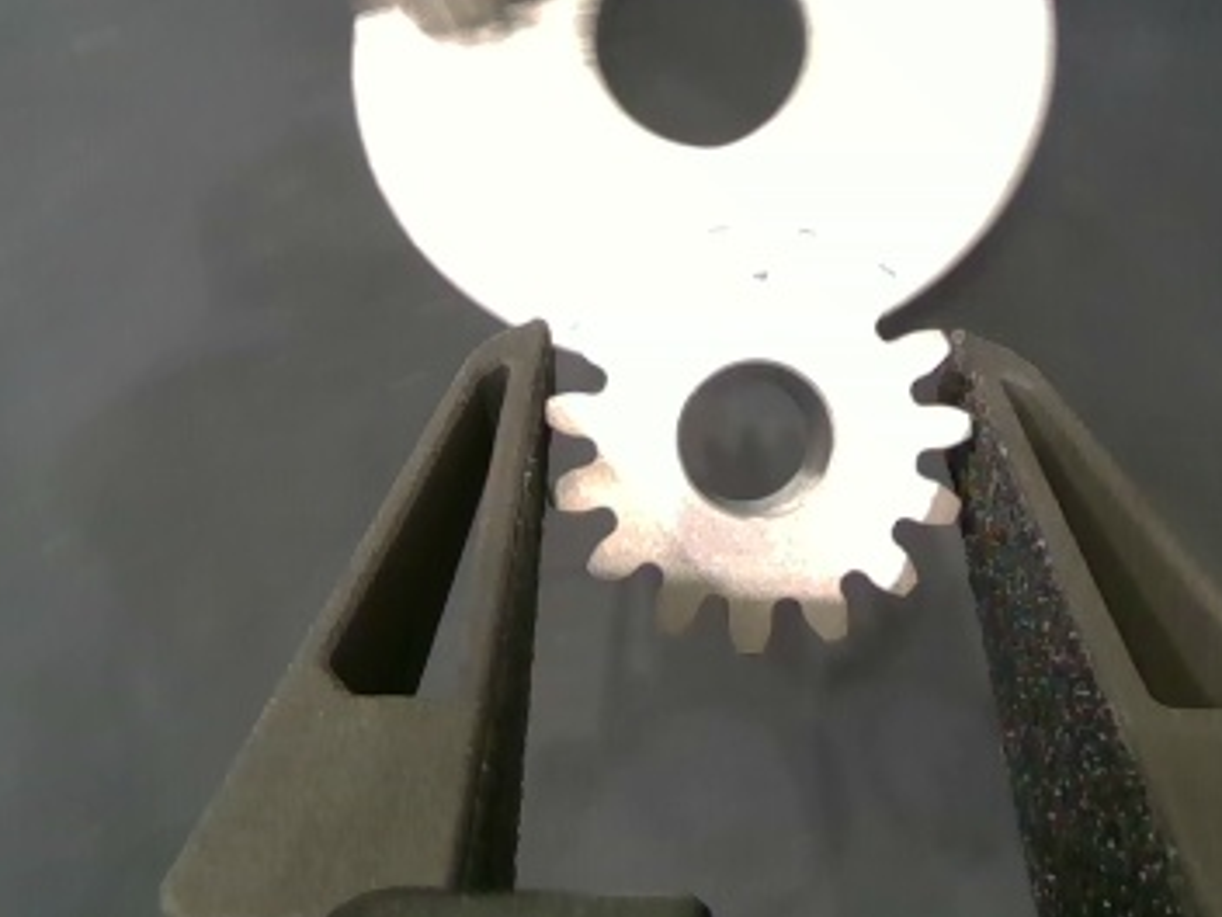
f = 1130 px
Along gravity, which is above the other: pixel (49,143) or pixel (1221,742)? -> The one that's higher is pixel (1221,742).
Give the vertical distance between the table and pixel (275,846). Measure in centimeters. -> Pixel (275,846) is 15.8cm above the table.
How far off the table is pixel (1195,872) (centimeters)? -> Pixel (1195,872) is 15.6cm above the table.
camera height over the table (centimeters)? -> The lens's height over the table is 22.8cm.
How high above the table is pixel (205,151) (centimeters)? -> Relative to the table, the height of pixel (205,151) is 0.0cm.
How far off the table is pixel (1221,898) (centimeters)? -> Relative to the table, the height of pixel (1221,898) is 15.7cm.
